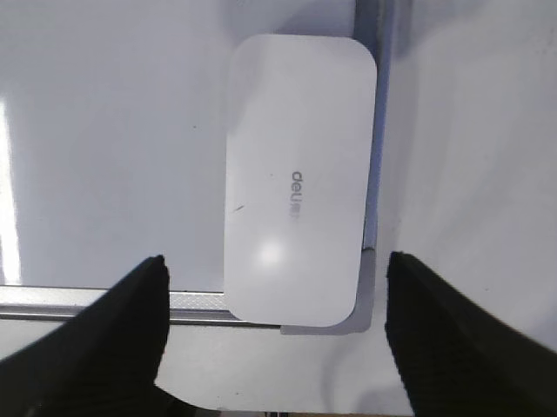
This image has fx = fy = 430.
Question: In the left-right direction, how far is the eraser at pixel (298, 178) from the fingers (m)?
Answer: right by 0.010 meters

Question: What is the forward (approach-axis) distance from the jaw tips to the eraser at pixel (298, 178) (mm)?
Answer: 66 millimeters

